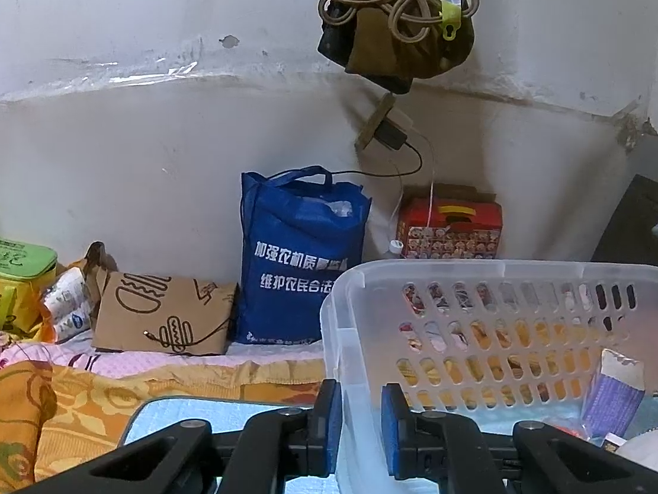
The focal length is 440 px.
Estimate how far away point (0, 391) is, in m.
0.504
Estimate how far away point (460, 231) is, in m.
1.008
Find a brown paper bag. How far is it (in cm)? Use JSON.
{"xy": [163, 314], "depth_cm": 85.5}
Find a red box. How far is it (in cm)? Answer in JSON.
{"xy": [449, 229], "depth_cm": 99.8}
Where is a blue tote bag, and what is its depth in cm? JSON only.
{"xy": [295, 257], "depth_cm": 82.5}
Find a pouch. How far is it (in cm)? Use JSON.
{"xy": [395, 9], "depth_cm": 58.1}
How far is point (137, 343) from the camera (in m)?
0.808
